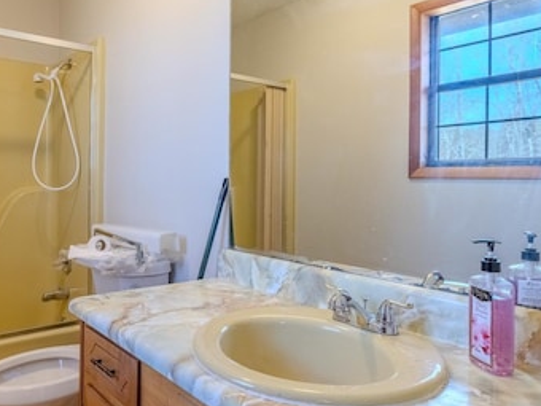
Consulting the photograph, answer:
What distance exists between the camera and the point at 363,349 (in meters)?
0.96

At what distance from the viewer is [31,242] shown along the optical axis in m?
2.41

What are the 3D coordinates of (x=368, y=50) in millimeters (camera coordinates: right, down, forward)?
(251, -415, 1193)

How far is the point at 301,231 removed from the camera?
133cm

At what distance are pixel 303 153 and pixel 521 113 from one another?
0.57 metres

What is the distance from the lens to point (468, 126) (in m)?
1.02

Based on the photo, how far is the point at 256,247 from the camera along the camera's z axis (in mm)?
1448

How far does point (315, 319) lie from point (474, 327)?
34 cm

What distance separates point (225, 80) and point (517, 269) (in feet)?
3.41

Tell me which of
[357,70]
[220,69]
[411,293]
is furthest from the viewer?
[220,69]

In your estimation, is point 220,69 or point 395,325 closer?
point 395,325

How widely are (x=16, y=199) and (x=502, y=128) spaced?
8.13ft

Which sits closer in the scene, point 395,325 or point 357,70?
point 395,325

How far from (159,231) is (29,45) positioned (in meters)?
1.79

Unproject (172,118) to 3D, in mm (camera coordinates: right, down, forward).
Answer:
(-425, -359, 1735)

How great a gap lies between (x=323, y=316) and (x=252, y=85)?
0.79 metres

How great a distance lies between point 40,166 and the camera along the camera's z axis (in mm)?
2509

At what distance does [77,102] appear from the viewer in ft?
7.76

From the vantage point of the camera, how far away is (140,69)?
1.91 meters

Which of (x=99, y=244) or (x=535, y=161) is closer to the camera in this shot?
(x=535, y=161)

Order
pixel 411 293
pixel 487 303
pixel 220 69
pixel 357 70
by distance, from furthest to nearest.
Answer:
1. pixel 220 69
2. pixel 357 70
3. pixel 411 293
4. pixel 487 303

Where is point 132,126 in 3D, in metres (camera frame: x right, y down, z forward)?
(-0.69, -0.38, 1.99)

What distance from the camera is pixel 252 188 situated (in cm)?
145
